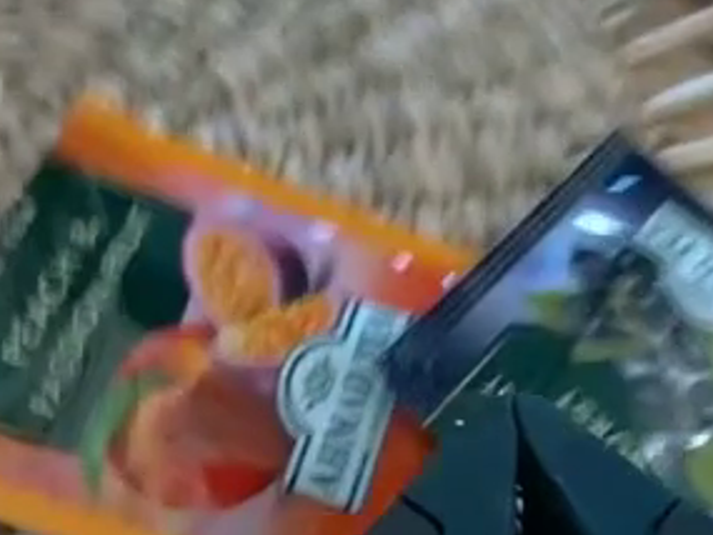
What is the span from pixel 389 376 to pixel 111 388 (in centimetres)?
4.2

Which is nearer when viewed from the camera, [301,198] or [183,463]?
[183,463]

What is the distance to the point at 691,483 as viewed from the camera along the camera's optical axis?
126mm

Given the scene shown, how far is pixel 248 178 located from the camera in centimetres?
14.2

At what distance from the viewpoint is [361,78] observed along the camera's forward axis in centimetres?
15.8

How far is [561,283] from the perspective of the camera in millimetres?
140

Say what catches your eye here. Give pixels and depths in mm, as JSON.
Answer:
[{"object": "orange sachet", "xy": [143, 376], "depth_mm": 124}]

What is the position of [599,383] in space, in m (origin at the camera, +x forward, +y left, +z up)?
(0.132, -0.040, -0.019)

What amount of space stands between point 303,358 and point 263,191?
0.103 ft

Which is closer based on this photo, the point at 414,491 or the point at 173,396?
the point at 414,491

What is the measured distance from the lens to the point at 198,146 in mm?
145

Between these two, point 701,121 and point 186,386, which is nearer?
point 186,386

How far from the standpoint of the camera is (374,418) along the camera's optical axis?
12.7 cm

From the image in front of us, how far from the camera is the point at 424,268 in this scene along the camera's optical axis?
0.139m

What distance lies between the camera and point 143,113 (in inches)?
5.78

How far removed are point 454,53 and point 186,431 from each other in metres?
0.092

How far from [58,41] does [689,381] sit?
0.127 m

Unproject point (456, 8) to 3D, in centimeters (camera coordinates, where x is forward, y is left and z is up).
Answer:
(17.0, -2.1, 5.4)
